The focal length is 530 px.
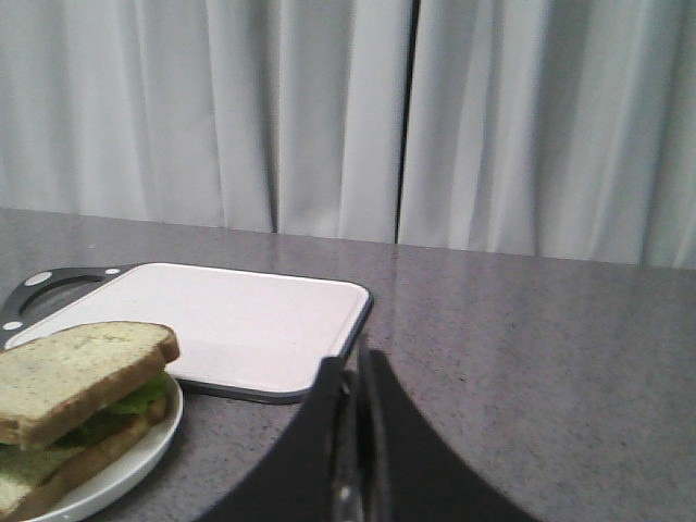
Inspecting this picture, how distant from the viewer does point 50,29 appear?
32.43 inches

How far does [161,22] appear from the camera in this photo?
2.533 feet

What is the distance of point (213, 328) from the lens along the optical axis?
523mm

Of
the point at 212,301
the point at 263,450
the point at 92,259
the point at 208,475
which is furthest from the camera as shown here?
the point at 92,259

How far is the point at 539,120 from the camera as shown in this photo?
2.300 ft

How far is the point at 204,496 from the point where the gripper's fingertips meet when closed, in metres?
0.260

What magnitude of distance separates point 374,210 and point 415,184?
75 millimetres

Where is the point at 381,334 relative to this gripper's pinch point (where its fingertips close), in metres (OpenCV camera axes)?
(0.033, 0.053, 0.413)

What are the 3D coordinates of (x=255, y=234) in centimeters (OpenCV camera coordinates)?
(-14.0, -2.2, 83.5)

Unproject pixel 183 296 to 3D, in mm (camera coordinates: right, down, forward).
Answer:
(-179, 53, 594)

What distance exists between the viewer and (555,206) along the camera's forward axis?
74.7 centimetres

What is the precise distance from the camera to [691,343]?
526mm

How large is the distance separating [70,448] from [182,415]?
86 millimetres

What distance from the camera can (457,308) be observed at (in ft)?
1.936

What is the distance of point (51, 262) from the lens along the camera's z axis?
70.2cm

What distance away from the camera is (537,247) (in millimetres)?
766

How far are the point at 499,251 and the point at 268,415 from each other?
18.77 inches

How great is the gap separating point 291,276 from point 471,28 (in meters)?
0.393

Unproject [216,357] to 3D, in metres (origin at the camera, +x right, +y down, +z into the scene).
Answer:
(-0.112, 0.096, 0.472)

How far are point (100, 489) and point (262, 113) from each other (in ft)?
1.926

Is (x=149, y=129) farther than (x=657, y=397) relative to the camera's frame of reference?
Yes

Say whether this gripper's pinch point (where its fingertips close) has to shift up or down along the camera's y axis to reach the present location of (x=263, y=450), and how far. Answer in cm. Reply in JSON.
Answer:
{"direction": "down", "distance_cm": 10.7}

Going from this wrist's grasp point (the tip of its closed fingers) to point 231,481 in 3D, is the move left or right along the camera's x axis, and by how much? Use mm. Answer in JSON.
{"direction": "left", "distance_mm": 75}

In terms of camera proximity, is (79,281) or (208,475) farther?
(79,281)

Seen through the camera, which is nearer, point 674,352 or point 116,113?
point 674,352

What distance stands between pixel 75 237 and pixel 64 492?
21.97 inches

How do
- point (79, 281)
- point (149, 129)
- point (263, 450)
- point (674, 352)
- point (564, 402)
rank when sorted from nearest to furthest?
point (263, 450) < point (564, 402) < point (674, 352) < point (79, 281) < point (149, 129)
